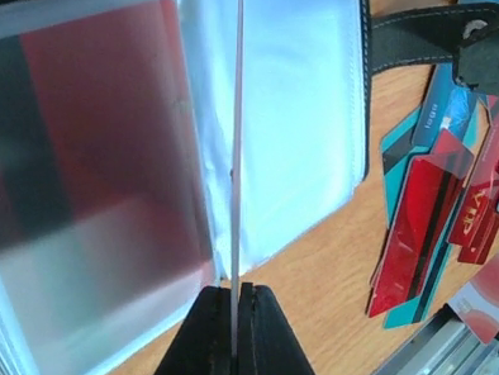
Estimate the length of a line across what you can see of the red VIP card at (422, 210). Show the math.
Actual size ≈ 9.7 cm
Opposite edges: (382, 312), (452, 134)
Apparent size = √((452 - 382)² + (312 - 134)²) = 191 px
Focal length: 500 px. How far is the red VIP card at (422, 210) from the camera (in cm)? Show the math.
Depth = focal length · actual size / apparent size = 500 · 9.7 / 191 = 25.4 cm
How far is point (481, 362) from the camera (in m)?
0.393
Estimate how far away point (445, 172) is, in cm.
25.6
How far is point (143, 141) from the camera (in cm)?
11.8
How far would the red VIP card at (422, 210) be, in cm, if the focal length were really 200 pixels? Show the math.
Depth = focal length · actual size / apparent size = 200 · 9.7 / 191 = 10.2 cm
